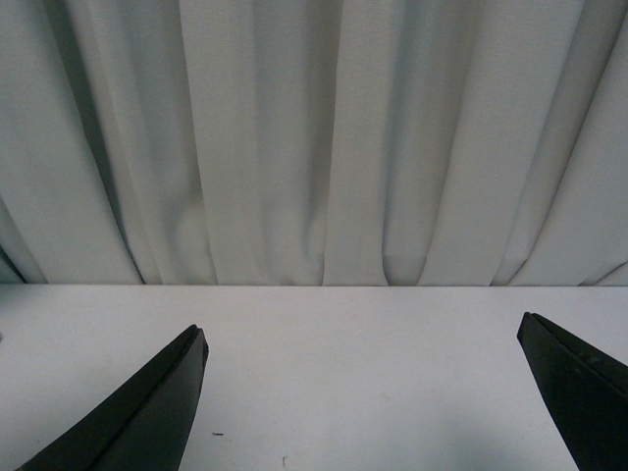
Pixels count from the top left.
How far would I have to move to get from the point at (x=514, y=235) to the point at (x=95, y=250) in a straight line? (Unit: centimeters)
53.4 centimeters

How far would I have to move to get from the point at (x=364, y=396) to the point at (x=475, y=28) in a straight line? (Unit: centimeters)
36.1 centimeters

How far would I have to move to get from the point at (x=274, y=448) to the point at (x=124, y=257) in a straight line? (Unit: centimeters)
32.4 centimeters

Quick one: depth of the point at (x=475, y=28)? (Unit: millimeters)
344 millimeters

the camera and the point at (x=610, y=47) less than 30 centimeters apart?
Nope

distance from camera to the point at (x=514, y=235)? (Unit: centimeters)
47.7 centimeters

